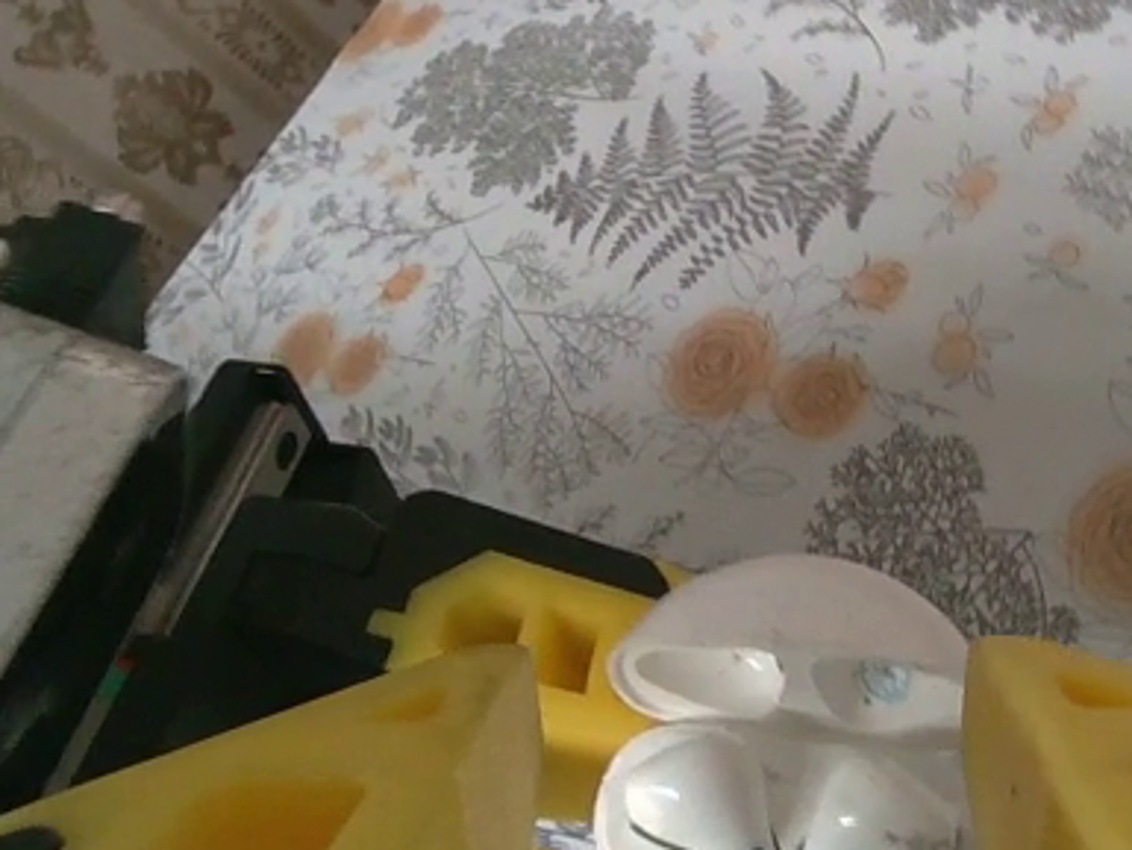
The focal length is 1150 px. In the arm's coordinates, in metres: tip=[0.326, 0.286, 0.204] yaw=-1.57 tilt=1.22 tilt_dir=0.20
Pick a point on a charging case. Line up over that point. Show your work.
Charging case: at (810, 669)
Going straight down, the gripper lands at: (963, 839)
Gap right in the image ≈ -0.013 m
Gap up in the image ≈ 0.019 m
Image right, in the arm's axes = (cos(yaw), sin(yaw)) = (cos(-1.57), sin(-1.57)) = (0.001, -1.000)
Image up, in the arm's axes = (-sin(yaw), cos(yaw)) = (1.000, 0.001)
Move = gap right · image right + gap up · image up = -0.013 · (0.001, -1.000) + 0.019 · (1.000, 0.001) = (0.019, 0.013) m
Target = tip + move = (0.326, 0.286) + (0.019, 0.013) = (0.345, 0.299) m
Length of the move = √(0.019² + 0.013²) = 0.023 m
Lined up before the move (within 0.02 m)? 0.023 ≥ 0.02, so no
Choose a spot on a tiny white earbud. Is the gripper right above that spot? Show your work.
Tiny white earbud: at (868, 825)
Going straight down, the gripper lands at: (963, 839)
Gap right in the image ≈ -0.010 m
Gap up in the image ≈ 0.003 m
Image right, in the arm's axes = (cos(yaw), sin(yaw)) = (cos(-1.57), sin(-1.57)) = (0.001, -1.000)
Image up, in the arm's axes = (-sin(yaw), cos(yaw)) = (1.000, 0.001)
Move = gap right · image right + gap up · image up = -0.010 · (0.001, -1.000) + 0.003 · (1.000, 0.001) = (0.003, 0.010) m
Target = tip + move = (0.326, 0.286) + (0.003, 0.010) = (0.329, 0.296) m
Length of the move = √(0.003² + 0.010²) = 0.010 m
Lined up (within 0.02 m)? 0.010 < 0.02, so yes
